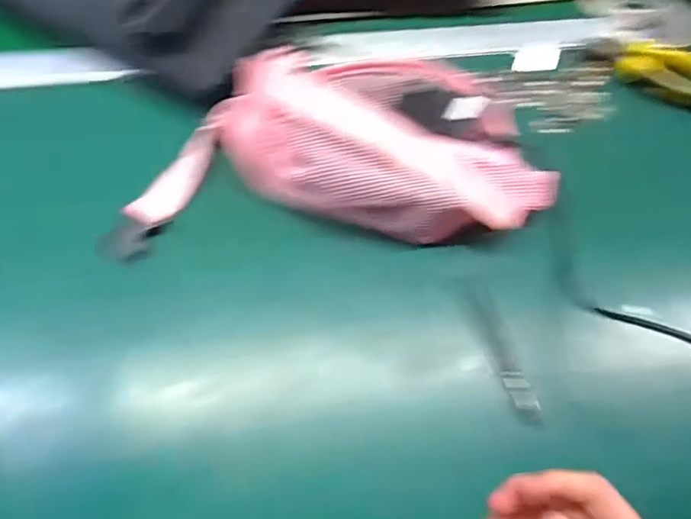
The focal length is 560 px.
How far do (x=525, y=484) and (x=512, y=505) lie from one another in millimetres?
13

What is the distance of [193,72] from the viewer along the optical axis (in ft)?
1.73

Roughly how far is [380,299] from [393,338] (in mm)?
34

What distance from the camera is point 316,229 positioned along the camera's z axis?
483 millimetres

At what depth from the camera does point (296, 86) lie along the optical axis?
47.9cm

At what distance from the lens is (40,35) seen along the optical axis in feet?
2.42

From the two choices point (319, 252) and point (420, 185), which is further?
point (319, 252)

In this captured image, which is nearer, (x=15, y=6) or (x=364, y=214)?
(x=364, y=214)

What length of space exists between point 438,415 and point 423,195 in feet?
0.57

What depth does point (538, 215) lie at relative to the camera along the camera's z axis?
470mm

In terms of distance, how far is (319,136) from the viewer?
437 millimetres

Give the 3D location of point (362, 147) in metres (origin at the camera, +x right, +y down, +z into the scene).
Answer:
(0.013, -0.086, 0.430)

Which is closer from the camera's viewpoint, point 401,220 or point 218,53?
point 401,220

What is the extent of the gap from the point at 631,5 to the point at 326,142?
1.252 ft

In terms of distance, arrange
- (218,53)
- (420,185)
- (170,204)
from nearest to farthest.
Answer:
(420,185)
(170,204)
(218,53)

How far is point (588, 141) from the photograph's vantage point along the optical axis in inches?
21.41

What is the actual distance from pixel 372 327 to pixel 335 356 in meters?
0.04

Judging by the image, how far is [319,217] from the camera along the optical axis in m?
0.48

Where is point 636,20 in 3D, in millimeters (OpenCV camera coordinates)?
(296, -242, 566)

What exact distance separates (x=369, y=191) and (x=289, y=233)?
3.36 inches

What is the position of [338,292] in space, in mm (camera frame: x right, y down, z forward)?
(-6, 29, 479)

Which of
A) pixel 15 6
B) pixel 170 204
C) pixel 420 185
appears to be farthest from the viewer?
pixel 15 6

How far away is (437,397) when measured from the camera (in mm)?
444
